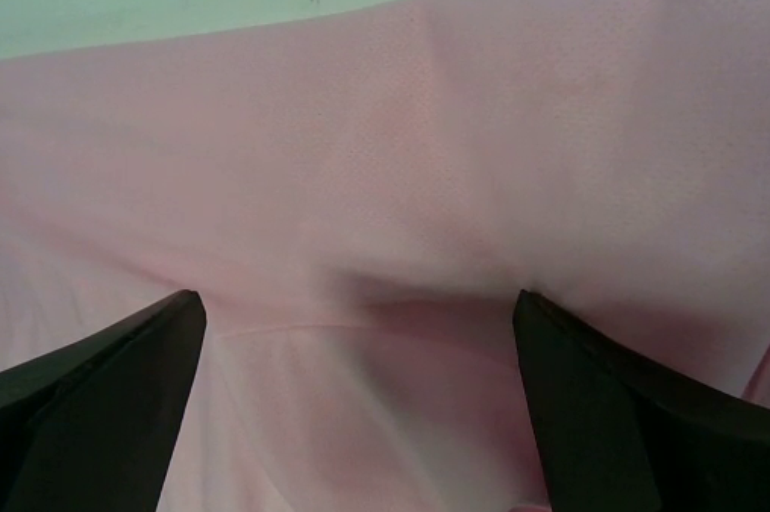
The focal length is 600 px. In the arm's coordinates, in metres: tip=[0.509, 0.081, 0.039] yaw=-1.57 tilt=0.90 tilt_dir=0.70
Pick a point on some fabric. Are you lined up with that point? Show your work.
Fabric: at (632, 146)
Spot straight below the gripper: (408, 284)
Gap right in the picture: about 0.056 m
Gap up in the picture: about 0.042 m
Picture right, in the arm's axes = (cos(yaw), sin(yaw)) = (cos(-1.57), sin(-1.57)) = (0.001, -1.000)
Picture up, in the arm's axes = (-sin(yaw), cos(yaw)) = (1.000, 0.001)
Move = gap right * picture right + gap up * picture up = 0.056 * (0.001, -1.000) + 0.042 * (1.000, 0.001) = (0.042, -0.056) m
Goal = tip + move = (0.509, 0.081) + (0.042, -0.056) = (0.551, 0.025) m
Length of the move = sqrt(0.042^2 + (-0.056)^2) = 0.070 m
Lined up (within 0.02 m)? 0.070 >= 0.02, so no
